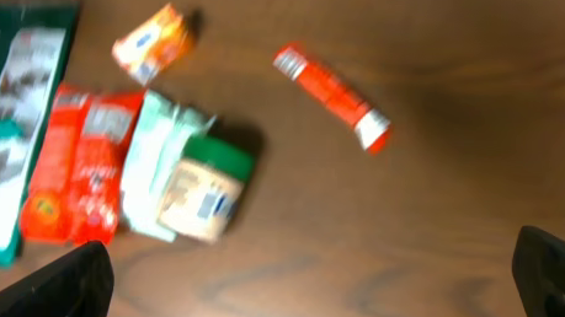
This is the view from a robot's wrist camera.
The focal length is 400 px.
The red stick packet at 73,204 closer than 34 inches to the fingertips? Write 1 for yes and 0 for no.
=> 1
